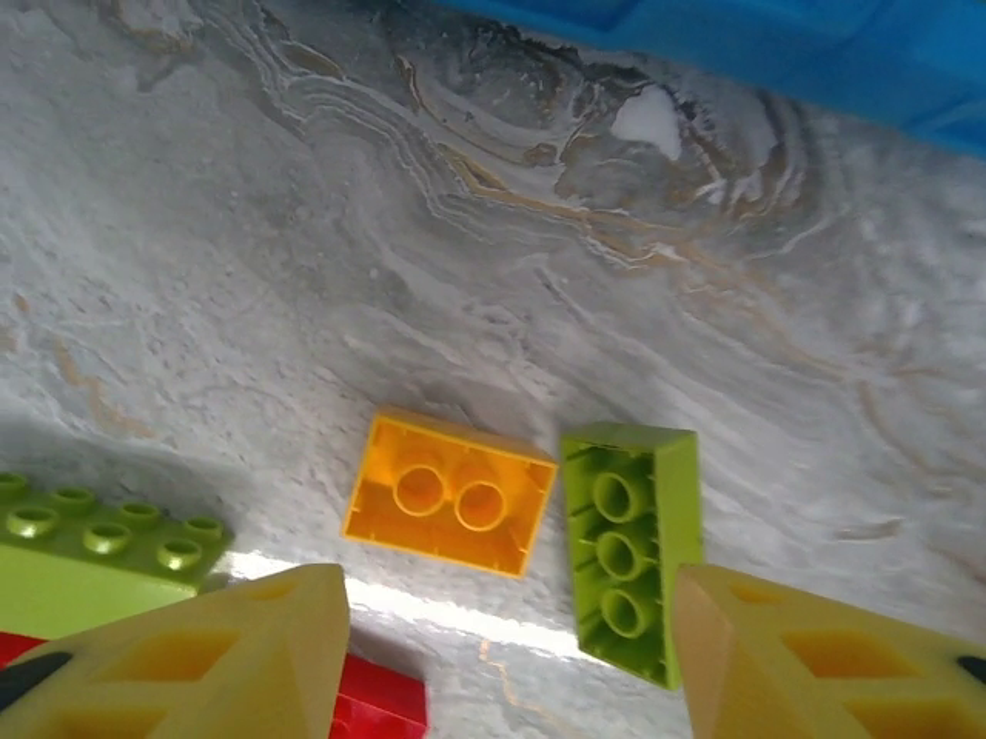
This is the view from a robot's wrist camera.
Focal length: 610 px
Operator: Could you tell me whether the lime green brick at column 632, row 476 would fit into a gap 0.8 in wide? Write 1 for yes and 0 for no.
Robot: 0
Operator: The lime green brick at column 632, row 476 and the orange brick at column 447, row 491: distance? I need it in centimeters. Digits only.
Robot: 4.7
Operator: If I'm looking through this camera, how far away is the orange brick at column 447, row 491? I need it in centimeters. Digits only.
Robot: 15.2
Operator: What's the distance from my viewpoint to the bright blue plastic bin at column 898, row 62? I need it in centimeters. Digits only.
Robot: 12.8
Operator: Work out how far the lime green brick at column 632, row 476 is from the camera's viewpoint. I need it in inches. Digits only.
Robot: 6.0
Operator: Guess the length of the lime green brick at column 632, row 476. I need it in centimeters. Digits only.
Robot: 6.5
